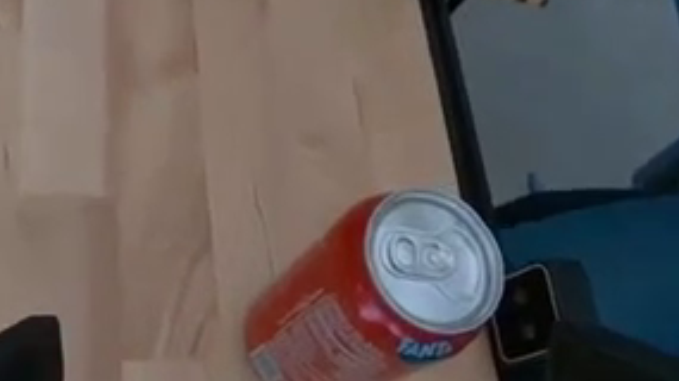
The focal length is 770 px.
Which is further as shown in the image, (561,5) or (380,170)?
(561,5)

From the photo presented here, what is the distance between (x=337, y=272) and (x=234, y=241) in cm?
11.9

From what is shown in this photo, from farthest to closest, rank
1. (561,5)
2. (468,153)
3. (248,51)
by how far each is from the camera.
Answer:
(561,5)
(468,153)
(248,51)

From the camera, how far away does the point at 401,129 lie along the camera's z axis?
454mm

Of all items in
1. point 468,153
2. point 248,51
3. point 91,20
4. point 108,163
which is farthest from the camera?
point 468,153

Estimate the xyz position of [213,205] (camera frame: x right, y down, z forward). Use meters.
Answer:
(-0.064, 0.008, 0.383)

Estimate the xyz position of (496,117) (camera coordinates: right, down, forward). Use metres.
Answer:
(0.326, -0.152, 1.686)

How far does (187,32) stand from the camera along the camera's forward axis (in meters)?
0.422

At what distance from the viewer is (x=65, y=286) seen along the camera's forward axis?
335 mm

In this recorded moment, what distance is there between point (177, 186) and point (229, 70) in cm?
8.0

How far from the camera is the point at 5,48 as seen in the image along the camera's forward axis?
1.222 feet

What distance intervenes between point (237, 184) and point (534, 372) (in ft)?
0.574

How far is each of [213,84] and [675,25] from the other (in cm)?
193.3

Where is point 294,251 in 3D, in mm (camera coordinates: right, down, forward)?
(-24, 31, 392)

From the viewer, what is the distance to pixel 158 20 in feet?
1.367

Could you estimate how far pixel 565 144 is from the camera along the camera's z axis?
1735 mm

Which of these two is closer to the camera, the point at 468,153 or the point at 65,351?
the point at 65,351

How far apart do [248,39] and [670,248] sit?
1.044 ft

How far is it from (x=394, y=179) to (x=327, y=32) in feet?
0.324

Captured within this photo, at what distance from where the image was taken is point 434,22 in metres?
0.504

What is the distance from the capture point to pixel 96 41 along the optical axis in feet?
1.299

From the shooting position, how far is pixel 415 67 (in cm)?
47.8

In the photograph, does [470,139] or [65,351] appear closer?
[65,351]
